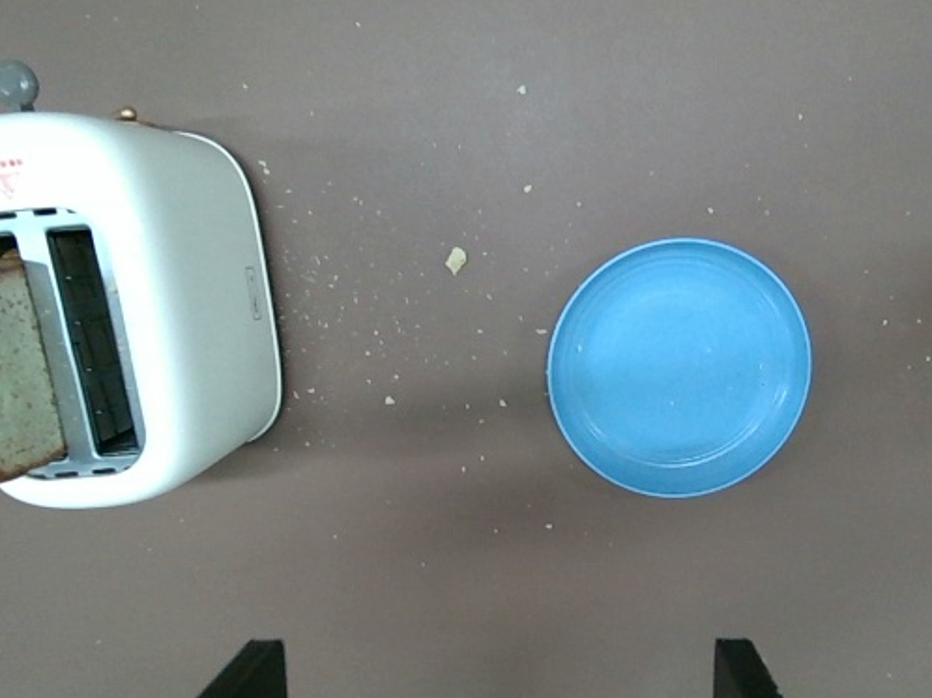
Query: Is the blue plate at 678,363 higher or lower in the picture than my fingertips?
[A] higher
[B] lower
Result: A
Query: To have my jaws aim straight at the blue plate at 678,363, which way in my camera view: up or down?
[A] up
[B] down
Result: A
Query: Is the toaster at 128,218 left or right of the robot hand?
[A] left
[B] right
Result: A
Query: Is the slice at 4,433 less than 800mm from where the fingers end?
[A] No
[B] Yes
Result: B
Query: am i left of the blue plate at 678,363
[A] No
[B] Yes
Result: B
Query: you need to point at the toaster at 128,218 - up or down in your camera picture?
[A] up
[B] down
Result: A
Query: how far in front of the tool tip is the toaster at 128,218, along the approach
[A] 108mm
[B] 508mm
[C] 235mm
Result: C
